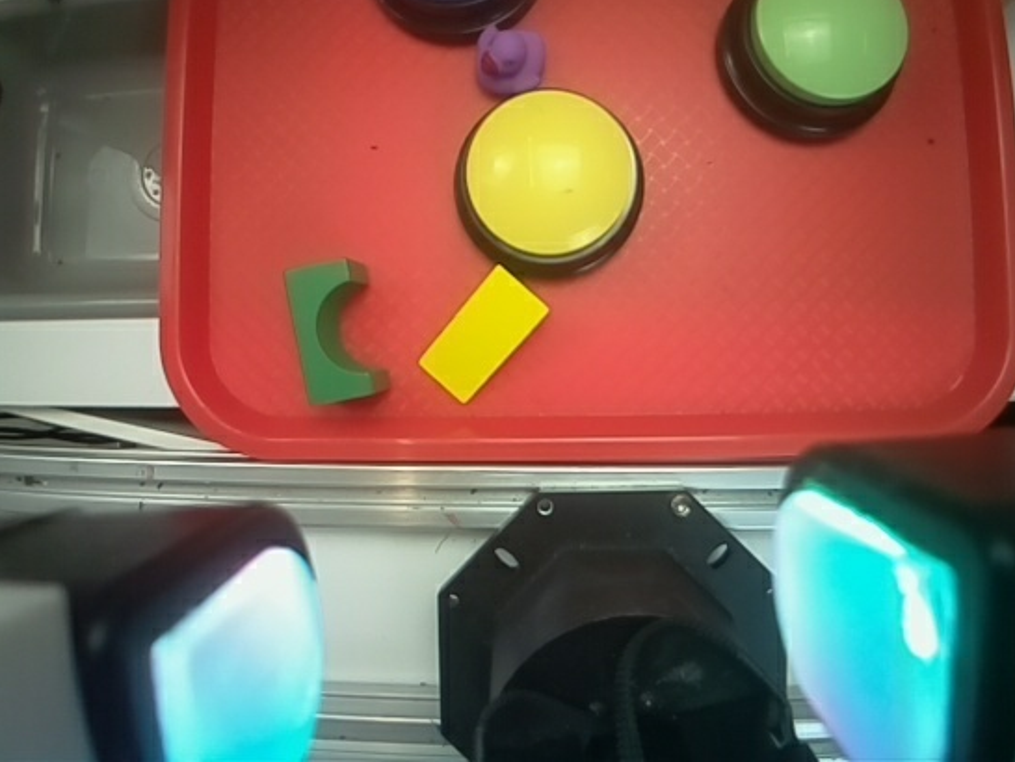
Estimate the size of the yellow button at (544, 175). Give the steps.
Actual size ≈ 7.4 cm
Edges: (468, 186), (639, 162)
Size in pixels = sqrt((639 - 468)^2 + (186 - 162)^2) = 173 px
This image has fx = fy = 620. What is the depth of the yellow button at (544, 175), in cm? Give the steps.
Distance from the camera = focal length * actual size / size in pixels = 620 * 7.4 / 173 = 26.5 cm
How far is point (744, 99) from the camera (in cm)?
28.9
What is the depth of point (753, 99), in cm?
28.6
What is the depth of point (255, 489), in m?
0.28
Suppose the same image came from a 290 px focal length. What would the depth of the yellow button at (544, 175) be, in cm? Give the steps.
Distance from the camera = focal length * actual size / size in pixels = 290 * 7.4 / 173 = 12.4 cm
